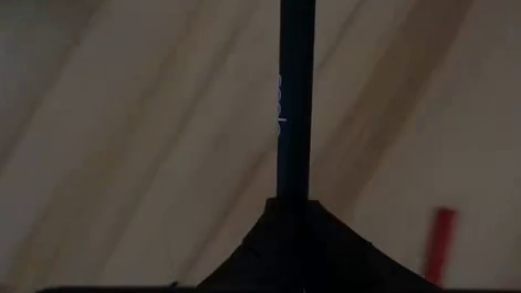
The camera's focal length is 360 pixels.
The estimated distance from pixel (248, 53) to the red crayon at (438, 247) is 13 centimetres.
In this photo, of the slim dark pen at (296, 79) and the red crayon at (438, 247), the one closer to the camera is the slim dark pen.
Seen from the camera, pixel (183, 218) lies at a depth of 16 centimetres.
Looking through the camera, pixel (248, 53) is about 16 centimetres away.
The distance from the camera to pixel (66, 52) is 15 centimetres.
